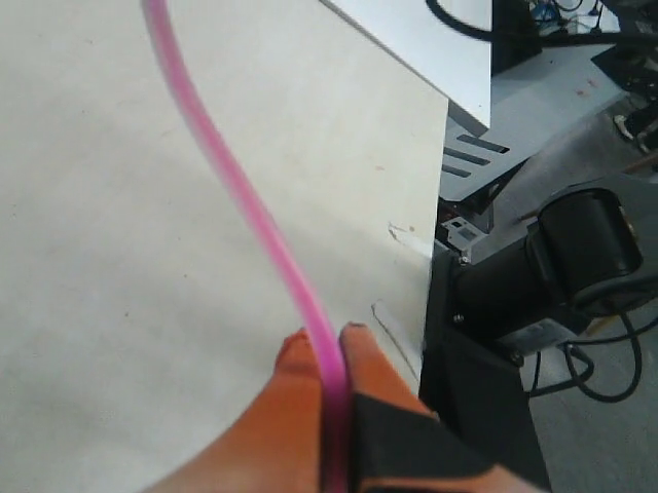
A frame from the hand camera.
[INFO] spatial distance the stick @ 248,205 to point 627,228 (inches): 11.2
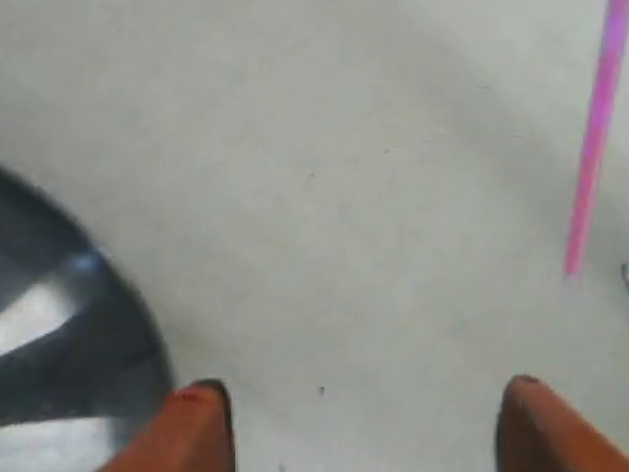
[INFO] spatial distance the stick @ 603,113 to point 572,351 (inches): 6.5
